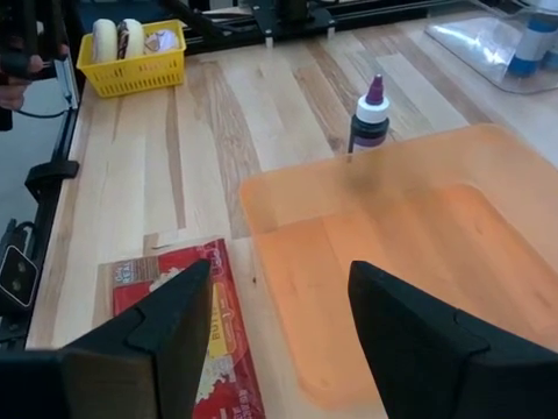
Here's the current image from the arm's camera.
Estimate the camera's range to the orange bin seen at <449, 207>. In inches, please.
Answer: That's 14.7 in.
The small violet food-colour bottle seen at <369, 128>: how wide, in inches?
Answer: About 1.1 in.
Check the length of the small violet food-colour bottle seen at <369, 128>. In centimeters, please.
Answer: Maybe 6.7 cm.
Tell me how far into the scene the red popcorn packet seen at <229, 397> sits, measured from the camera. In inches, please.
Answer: Roughly 10.2 in.
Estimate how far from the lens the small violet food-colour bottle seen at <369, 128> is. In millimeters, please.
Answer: It's roughly 347 mm from the lens.
